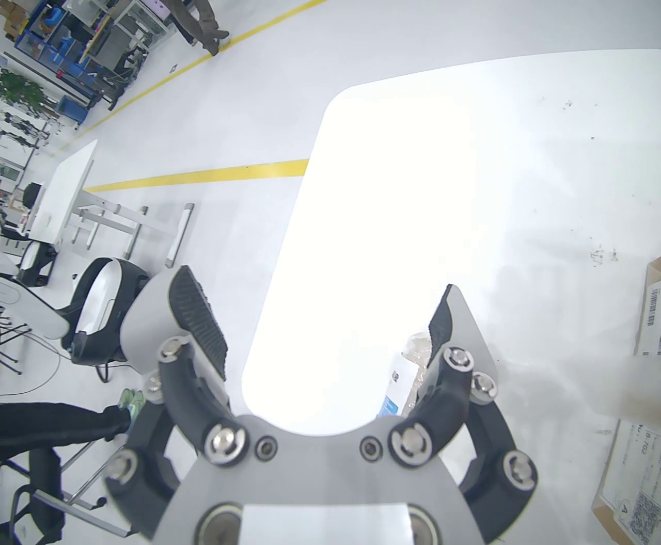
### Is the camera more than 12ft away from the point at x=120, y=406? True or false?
False.

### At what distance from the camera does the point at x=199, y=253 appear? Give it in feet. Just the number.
5.1

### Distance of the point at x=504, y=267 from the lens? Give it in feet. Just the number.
0.9

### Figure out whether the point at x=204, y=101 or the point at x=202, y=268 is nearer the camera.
point at x=202, y=268

